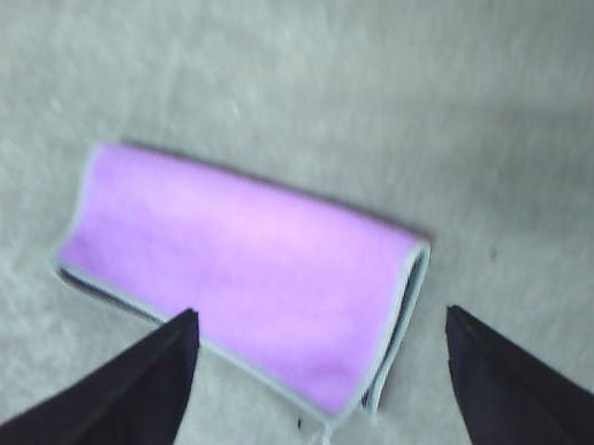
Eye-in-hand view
**In this picture, how far from the camera is the folded cloth at pixel (248,265)?**
13.3 inches

**Is it the point at (363,360) or the point at (142,245) that's closer to the camera?**
the point at (363,360)

**How do the point at (447,208) and the point at (226,54) compare, which is closer to the camera?**
the point at (447,208)

**Report the depth value at the point at (221,289).**
13.5 inches

**Check if the point at (578,238) is closer to camera than the point at (23,25).**
yes

